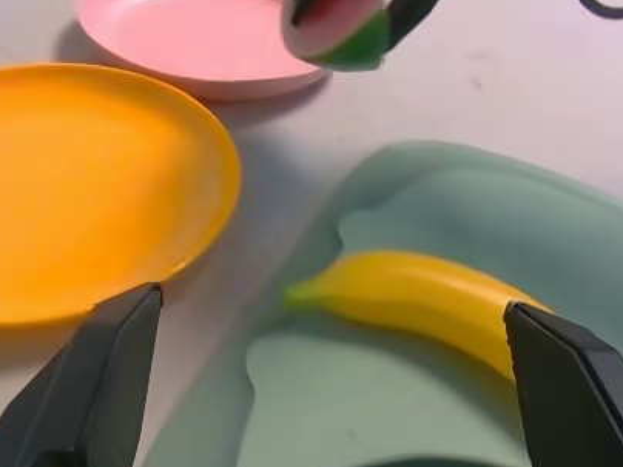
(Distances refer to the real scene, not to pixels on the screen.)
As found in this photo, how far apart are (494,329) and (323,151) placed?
17.5 centimetres

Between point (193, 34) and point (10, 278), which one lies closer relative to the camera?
point (10, 278)

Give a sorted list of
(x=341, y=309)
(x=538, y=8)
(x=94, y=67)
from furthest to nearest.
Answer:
(x=538, y=8) > (x=94, y=67) > (x=341, y=309)

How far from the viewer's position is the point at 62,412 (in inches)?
3.21

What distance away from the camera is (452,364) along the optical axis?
26.5cm

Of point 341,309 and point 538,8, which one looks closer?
point 341,309

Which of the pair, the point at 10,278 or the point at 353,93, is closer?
the point at 10,278

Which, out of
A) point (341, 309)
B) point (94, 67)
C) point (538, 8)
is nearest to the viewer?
point (341, 309)

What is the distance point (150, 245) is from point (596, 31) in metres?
0.449

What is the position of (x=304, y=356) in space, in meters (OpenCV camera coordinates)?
(-0.003, 0.054, 0.263)

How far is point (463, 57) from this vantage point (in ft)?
1.613

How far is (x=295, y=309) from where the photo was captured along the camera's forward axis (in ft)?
0.867

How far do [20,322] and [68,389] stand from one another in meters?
0.176

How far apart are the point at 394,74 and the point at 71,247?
0.275 meters

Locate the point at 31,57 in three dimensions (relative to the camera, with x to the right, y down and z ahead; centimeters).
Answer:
(-18.9, -11.9, 41.2)

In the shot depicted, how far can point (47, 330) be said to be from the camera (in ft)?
0.841

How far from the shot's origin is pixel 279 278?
298mm

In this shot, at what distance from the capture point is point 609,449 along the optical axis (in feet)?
0.279

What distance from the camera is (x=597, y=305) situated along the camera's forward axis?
0.305m

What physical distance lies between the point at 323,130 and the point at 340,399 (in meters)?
0.201

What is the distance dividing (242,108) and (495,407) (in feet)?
0.816

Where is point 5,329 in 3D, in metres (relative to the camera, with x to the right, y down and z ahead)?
(-0.132, 0.041, 0.254)

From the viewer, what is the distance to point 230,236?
316mm
